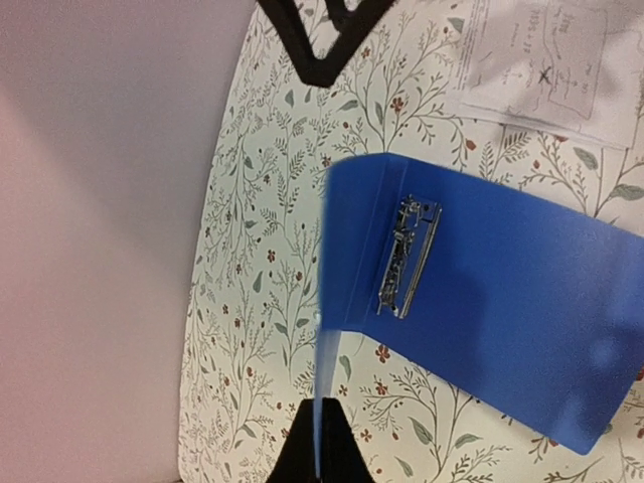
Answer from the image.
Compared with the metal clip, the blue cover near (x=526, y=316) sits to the right in the photo.
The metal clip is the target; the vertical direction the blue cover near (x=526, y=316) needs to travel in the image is up.
